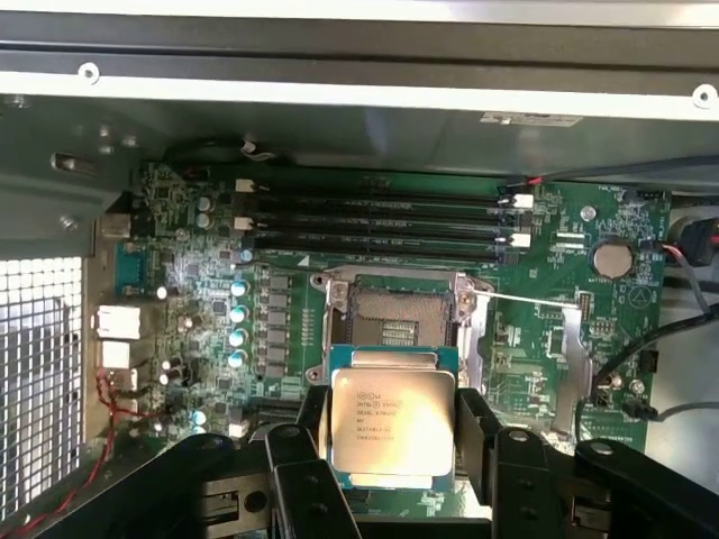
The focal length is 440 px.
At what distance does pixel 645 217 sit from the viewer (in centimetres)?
24.3

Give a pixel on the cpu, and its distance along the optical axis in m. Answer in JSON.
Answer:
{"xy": [389, 418], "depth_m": 0.140}

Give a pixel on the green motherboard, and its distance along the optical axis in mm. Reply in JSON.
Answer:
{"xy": [539, 359], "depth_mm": 252}

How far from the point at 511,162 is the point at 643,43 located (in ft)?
0.395

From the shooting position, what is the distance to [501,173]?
238mm

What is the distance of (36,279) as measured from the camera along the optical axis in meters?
0.199

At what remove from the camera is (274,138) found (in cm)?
21.0

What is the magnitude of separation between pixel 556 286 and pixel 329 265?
5.10 inches

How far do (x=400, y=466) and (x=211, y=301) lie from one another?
0.545ft

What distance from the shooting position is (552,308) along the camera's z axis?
250mm

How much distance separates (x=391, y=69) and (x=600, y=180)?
18.7 centimetres

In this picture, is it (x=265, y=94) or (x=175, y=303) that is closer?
(x=265, y=94)

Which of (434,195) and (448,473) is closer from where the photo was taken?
(448,473)

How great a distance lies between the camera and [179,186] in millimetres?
261

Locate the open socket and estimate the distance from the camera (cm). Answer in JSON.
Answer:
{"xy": [389, 318], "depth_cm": 25.1}

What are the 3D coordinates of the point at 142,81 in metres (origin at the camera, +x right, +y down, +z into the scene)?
(-0.051, -0.046, 0.103)

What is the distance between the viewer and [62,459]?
0.221 metres

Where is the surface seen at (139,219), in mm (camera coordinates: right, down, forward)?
(-127, -32, 255)

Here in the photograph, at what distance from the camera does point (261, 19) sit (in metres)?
0.098

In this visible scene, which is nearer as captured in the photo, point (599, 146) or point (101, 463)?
point (599, 146)
